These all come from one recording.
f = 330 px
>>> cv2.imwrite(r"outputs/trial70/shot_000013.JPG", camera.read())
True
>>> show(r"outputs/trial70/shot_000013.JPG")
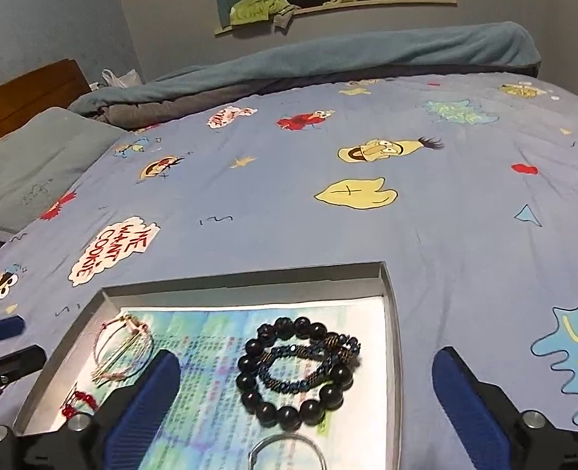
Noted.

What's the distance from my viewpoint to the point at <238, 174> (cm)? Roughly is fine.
54 cm.

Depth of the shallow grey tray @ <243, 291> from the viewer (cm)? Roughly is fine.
27 cm.

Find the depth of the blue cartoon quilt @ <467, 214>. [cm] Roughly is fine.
30 cm.

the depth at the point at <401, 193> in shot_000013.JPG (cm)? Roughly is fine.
36 cm.

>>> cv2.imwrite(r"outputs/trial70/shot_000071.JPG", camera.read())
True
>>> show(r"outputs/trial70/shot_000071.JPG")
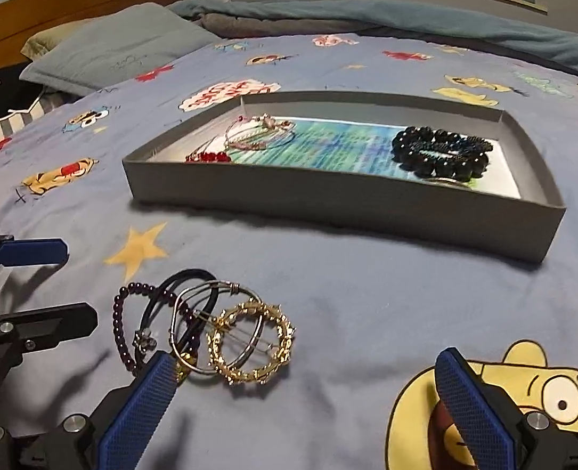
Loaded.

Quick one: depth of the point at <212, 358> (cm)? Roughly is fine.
14 cm.

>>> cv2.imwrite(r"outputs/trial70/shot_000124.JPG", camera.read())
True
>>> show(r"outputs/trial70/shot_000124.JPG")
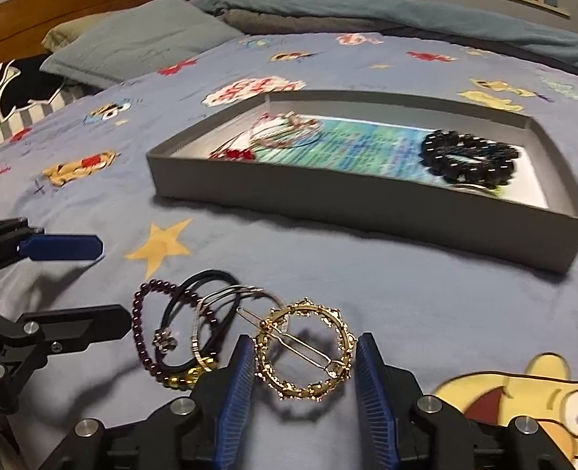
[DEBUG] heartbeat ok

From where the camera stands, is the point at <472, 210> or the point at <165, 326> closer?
The point at <472, 210>.

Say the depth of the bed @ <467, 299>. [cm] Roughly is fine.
13 cm.

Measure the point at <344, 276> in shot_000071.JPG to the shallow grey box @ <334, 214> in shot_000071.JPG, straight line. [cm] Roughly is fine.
4 cm.

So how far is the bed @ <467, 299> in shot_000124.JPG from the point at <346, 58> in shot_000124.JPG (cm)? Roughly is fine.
66 cm.

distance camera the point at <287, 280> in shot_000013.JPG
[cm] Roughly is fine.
26 cm.

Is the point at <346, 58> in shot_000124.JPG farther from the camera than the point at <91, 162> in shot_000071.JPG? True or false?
True.

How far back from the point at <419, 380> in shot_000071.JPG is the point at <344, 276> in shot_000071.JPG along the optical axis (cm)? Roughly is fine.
4 cm.

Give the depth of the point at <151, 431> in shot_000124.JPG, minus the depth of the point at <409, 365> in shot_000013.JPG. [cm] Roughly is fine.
-12 cm.

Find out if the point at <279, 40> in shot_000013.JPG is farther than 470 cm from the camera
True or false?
False.

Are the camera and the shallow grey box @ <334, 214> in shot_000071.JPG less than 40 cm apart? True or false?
True.

